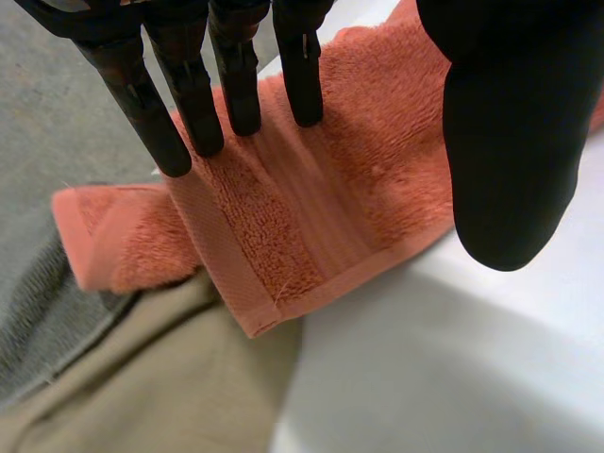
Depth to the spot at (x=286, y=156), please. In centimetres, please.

That's 16.2 cm.

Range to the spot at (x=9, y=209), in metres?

That's 0.464 m.

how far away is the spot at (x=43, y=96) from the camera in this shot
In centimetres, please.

45.6 cm.

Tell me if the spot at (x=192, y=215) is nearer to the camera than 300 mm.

Yes

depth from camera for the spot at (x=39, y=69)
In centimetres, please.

44.5 cm.

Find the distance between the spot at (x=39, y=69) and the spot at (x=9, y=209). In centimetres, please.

Looks like 17.7 cm.

